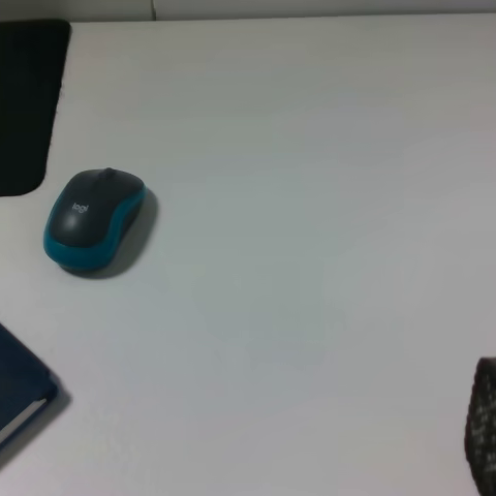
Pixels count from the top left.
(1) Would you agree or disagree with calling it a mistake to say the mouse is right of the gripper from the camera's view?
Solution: agree
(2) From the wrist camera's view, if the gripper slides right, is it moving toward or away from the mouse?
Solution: away from
